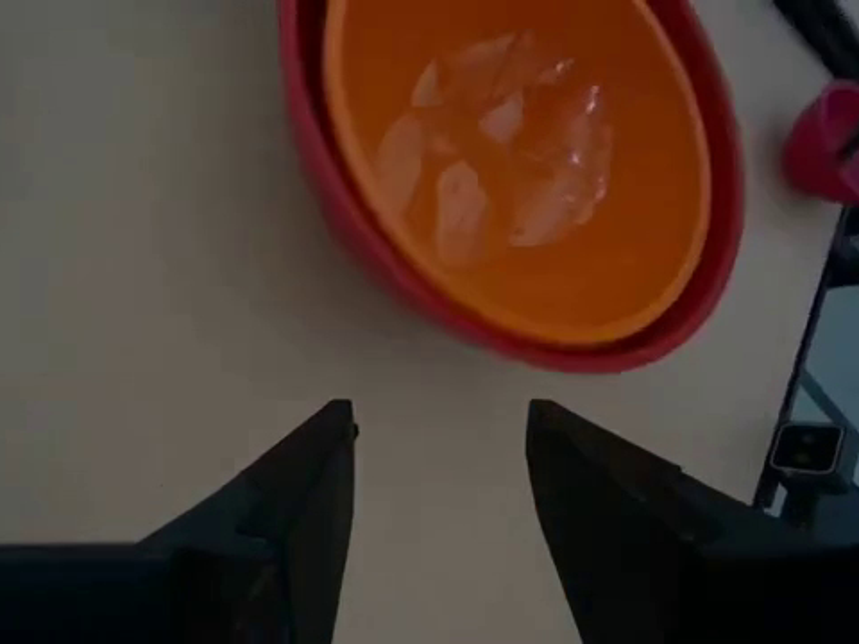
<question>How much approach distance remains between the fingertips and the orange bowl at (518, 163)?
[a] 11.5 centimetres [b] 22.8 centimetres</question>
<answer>b</answer>
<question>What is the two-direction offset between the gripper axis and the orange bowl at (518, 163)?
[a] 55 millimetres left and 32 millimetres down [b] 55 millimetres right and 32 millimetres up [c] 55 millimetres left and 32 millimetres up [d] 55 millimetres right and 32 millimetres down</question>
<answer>b</answer>
